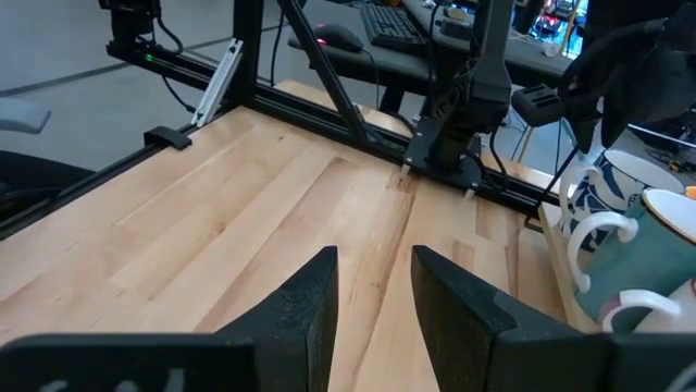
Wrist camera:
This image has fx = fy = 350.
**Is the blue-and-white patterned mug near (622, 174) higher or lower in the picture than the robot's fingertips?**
The blue-and-white patterned mug near (622, 174) is higher in the picture.

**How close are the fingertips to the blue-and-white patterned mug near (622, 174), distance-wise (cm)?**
Estimated at 38.7 cm.

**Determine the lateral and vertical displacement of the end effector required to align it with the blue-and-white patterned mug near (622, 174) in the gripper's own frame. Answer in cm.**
It's 28.3 cm right and 5.2 cm down in the gripper's frame.

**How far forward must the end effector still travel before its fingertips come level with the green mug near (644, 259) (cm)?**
Approximately 16.8 cm.

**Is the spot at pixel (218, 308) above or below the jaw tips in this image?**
The spot at pixel (218, 308) appears below the jaw tips in the image.

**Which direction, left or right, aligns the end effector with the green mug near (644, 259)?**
Right, I think.

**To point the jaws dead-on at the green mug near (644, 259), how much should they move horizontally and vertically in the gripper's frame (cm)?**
The sideways and vertical offset from the gripper's axis to the green mug near (644, 259) is 24.9 cm right and 10.1 cm down.

